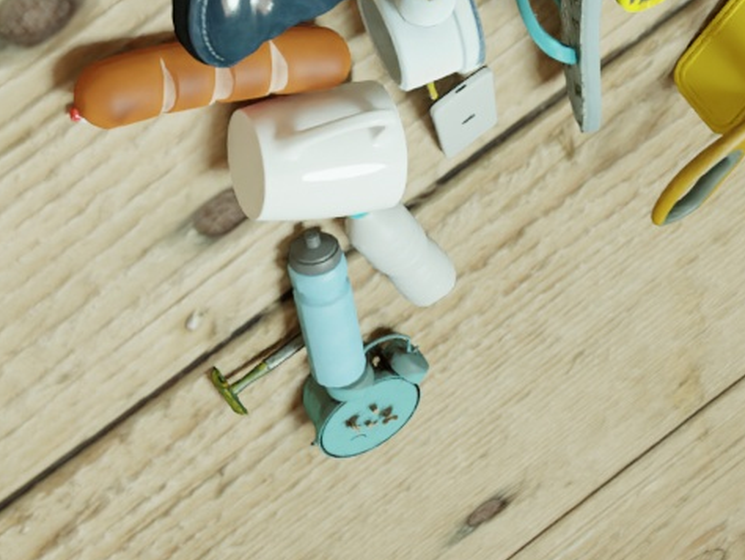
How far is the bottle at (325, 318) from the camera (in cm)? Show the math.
Endpoints: (308, 229), (344, 388)
Real size ≈ 11.3 cm
Apparent size = √((344 - 308)² + (388 - 229)²) = 163 px
Focal length ≈ 1440 px
Distance = focal length · real size / apparent size = 1440 · 11.3 / 163 = 99.8 cm
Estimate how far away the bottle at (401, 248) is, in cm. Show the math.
Endpoints: (362, 213), (445, 296)
Real size ≈ 8.2 cm
Apparent size = √((445 - 362)² + (296 - 213)²) = 117 px
Distance = focal length · real size / apparent size = 1440 · 8.2 / 117 = 100.9 cm
